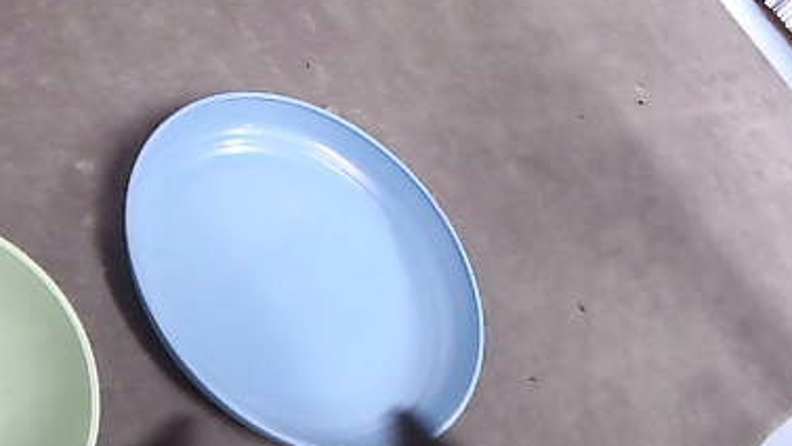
Is 15 centimetres more than the distance from the fingertips to the blue plate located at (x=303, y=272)? Yes or no? Answer: no
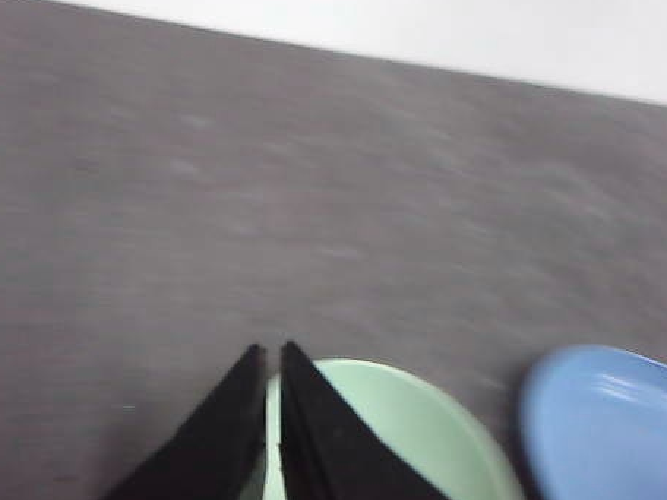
Is 20 centimetres more than the distance from the fingertips to the blue plate located at (x=625, y=436)? Yes or no? Answer: no
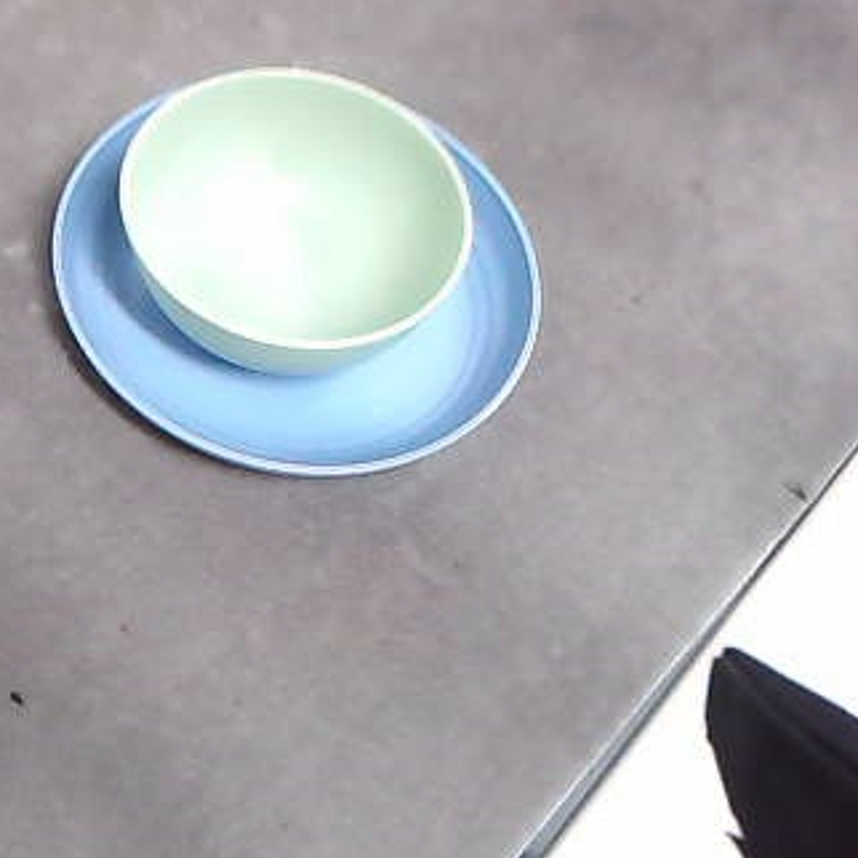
Is 26 centimetres more than the distance from the fingertips to the blue plate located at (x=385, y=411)? Yes or no? Answer: no
